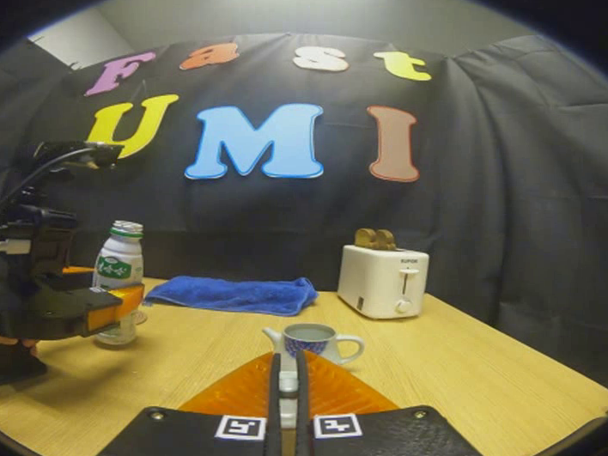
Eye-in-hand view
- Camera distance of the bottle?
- That's 10.1 in.
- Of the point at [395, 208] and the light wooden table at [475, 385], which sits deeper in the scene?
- That would be the point at [395, 208].
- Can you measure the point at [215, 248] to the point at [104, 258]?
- Estimated: 17.6 in.
